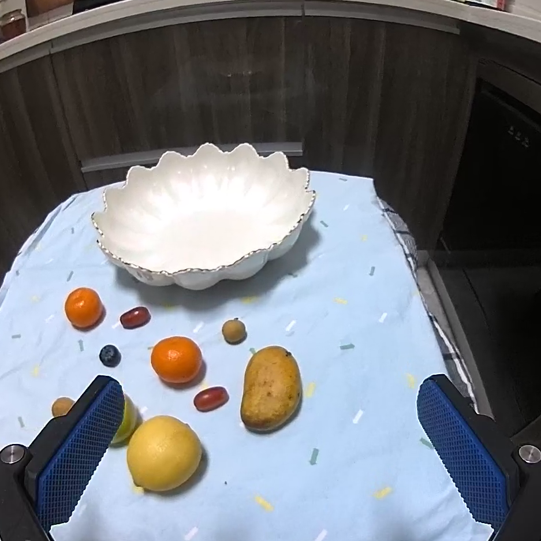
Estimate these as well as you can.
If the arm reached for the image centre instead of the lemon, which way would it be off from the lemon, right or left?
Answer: Right.
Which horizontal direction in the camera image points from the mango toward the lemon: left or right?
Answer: Left.
